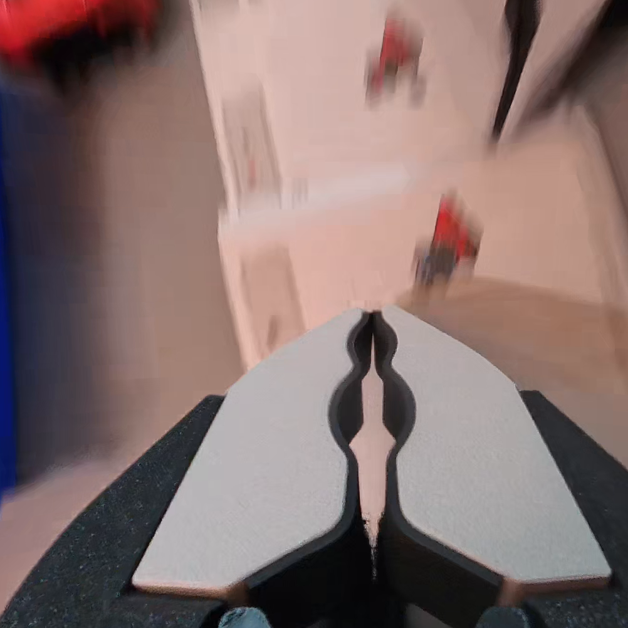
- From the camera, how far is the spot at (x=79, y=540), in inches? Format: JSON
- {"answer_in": 2.9}
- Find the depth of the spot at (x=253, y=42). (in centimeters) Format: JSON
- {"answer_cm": 21.7}
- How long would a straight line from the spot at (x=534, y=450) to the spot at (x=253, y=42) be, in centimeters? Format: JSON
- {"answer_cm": 20.0}
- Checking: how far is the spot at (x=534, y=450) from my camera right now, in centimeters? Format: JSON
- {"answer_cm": 7.7}
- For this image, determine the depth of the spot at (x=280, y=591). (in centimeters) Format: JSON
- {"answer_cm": 6.5}
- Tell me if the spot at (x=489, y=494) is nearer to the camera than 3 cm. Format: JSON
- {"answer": false}
